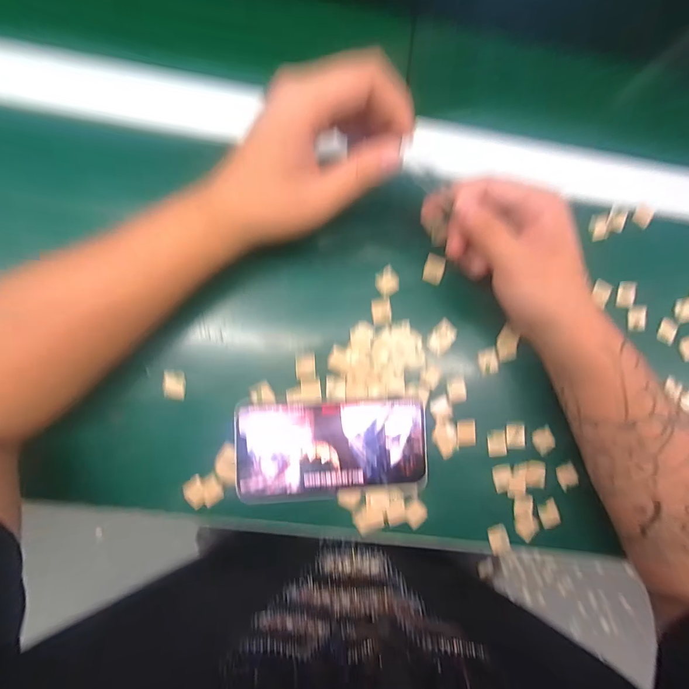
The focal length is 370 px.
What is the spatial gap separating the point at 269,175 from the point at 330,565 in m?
0.28

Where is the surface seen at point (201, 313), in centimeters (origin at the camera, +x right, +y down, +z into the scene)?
(-12.9, -2.8, 33.1)

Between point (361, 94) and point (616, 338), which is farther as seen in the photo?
point (616, 338)

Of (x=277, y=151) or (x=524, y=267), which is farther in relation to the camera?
(x=524, y=267)

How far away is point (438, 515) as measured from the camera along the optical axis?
0.960 ft

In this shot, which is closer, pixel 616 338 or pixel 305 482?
pixel 616 338

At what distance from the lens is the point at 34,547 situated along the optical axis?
8.66 inches

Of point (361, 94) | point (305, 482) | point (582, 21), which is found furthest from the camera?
point (582, 21)

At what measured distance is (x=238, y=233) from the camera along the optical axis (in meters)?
0.23

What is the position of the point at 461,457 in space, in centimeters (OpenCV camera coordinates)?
(9.4, 9.1, 29.6)

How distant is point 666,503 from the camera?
24.2 centimetres

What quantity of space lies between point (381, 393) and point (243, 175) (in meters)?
0.18

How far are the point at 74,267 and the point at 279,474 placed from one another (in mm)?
190

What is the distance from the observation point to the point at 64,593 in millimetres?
215

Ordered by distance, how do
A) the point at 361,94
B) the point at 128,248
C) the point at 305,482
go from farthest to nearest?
the point at 305,482, the point at 128,248, the point at 361,94

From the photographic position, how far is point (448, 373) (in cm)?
29.8

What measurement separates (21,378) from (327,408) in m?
0.19

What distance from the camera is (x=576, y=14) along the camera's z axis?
37.5 centimetres

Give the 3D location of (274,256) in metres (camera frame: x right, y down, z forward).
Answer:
(-0.070, -0.088, 0.365)

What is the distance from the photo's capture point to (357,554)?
11.48 inches

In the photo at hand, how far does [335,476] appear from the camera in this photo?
0.28 meters

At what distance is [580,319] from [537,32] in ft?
1.23

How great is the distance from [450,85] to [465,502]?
49.8cm
